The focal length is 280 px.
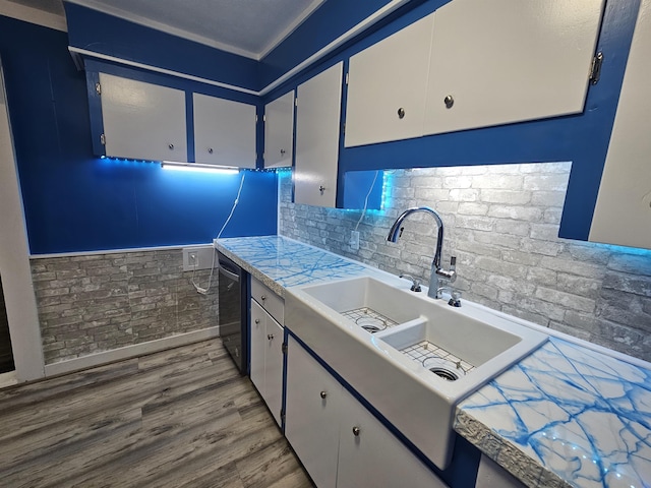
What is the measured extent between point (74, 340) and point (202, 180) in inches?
62.2

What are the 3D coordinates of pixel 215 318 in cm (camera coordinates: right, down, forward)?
(-106, 72, 267)

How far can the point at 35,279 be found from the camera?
6.40ft

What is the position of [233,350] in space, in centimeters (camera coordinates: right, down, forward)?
(-74, 85, 223)

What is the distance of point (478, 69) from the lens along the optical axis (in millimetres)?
896

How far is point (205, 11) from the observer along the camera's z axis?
1.77m

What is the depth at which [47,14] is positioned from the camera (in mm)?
1798

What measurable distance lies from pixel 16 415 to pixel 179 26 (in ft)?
9.10

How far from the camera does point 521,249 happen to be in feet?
3.61

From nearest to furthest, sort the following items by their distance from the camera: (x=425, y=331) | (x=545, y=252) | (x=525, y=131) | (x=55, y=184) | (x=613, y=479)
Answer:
(x=613, y=479) < (x=525, y=131) < (x=545, y=252) < (x=425, y=331) < (x=55, y=184)

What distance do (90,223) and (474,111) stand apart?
256 cm

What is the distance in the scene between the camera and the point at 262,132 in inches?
96.2

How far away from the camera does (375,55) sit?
4.13 ft

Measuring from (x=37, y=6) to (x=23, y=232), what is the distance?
1434 millimetres

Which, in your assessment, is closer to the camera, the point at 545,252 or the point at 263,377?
the point at 545,252

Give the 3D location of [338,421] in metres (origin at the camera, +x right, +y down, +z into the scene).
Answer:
(0.05, 0.70, 1.09)

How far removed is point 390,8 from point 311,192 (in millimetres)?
983

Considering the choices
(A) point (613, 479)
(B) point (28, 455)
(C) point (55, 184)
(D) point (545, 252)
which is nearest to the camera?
(A) point (613, 479)

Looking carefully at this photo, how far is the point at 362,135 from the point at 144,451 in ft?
6.74

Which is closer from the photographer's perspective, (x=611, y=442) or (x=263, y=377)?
(x=611, y=442)

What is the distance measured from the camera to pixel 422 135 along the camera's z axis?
3.55 feet

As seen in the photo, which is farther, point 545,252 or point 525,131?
point 545,252

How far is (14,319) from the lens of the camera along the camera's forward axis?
6.26 ft
